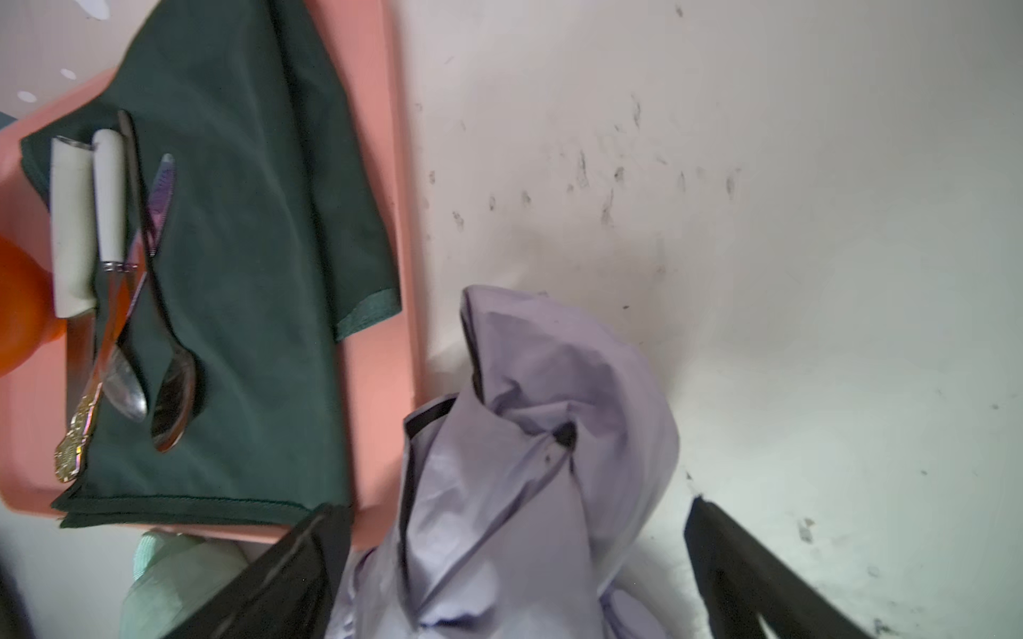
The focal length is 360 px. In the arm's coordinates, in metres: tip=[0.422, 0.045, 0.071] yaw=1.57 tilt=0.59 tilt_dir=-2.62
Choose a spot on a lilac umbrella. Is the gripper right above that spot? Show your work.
Lilac umbrella: pixel (526, 414)
Where the gripper would land: (514, 520)
Gap right in the image ≈ 0.003 m
Gap up in the image ≈ 0.026 m
Image right, in the arm's axes = (cos(yaw), sin(yaw)) = (cos(1.57), sin(1.57)) = (0.001, 1.000)
Image up, in the arm's axes = (-sin(yaw), cos(yaw)) = (-1.000, 0.001)
Move = gap right × image right + gap up × image up = 0.003 × (0.001, 1.000) + 0.026 × (-1.000, 0.001) = (-0.026, 0.003) m
New position = tip + move = (0.422, 0.045) + (-0.026, 0.003) = (0.396, 0.048) m
Distance to move = √((-0.026)² + 0.003²) = 0.026 m
Lined up (within 0.02 m)? 0.026 ≥ 0.02, so no
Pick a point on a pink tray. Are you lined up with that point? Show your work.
Pink tray: pixel (355, 33)
Where the gripper would land: (514, 520)
Gap right in the image ≈ -0.100 m
Gap up in the image ≈ 0.184 m
Image right, in the arm's axes = (cos(yaw), sin(yaw)) = (cos(1.57), sin(1.57)) = (0.001, 1.000)
Image up, in the arm's axes = (-sin(yaw), cos(yaw)) = (-1.000, 0.001)
Move = gap right × image right + gap up × image up = -0.100 × (0.001, 1.000) + 0.184 × (-1.000, 0.001) = (-0.184, -0.100) m
New position = tip + move = (0.422, 0.045) + (-0.184, -0.100) = (0.238, -0.055) m
Distance to move = √((-0.184)² + (-0.100)²) = 0.209 m
Lined up (within 0.02 m)? 0.209 ≥ 0.02, so no
